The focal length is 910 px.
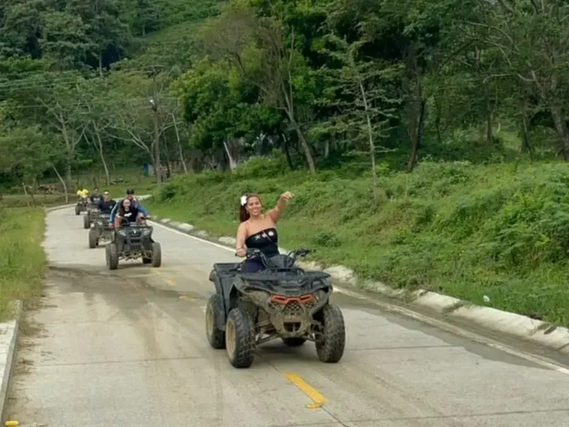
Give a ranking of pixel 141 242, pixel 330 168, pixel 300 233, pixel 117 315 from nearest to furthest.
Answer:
pixel 117 315 → pixel 141 242 → pixel 300 233 → pixel 330 168

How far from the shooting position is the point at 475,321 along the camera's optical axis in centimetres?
1260

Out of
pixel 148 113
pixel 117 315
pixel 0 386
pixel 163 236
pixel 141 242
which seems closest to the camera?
pixel 0 386

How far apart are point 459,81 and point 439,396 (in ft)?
111

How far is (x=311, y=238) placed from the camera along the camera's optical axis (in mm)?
24890

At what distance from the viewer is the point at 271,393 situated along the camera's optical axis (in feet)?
28.3

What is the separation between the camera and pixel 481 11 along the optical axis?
119 ft

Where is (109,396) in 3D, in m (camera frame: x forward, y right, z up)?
(8.60, -1.65, -1.72)

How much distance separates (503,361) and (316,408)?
2.87 m

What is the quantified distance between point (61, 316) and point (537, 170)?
1219cm

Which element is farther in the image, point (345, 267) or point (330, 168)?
point (330, 168)

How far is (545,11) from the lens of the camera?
3481 cm

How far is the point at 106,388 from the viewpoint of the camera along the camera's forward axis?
8.92 m

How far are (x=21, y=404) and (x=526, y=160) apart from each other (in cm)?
2792

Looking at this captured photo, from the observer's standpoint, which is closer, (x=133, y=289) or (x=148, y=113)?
(x=133, y=289)

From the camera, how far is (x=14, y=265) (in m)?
19.7

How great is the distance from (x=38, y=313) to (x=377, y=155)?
3216 cm

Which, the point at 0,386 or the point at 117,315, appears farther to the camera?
the point at 117,315

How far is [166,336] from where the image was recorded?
38.9 ft

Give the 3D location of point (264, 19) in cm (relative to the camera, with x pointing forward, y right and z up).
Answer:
(4369, -94, 926)

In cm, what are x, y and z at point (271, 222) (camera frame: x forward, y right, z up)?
(1123, -16, -11)

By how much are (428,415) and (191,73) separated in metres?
48.4

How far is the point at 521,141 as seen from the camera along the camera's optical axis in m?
53.7
